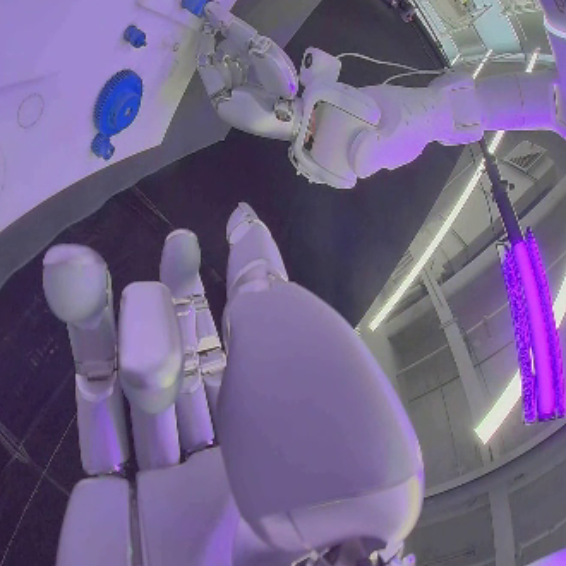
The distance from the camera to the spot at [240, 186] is 86.9 cm.
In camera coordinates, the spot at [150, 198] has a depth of 76.8 cm.
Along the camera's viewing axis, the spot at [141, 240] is 71.6 cm out.
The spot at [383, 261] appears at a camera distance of 113.2 cm.
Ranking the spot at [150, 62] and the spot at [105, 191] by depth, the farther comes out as the spot at [105, 191].
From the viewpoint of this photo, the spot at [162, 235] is 78.1 cm away.
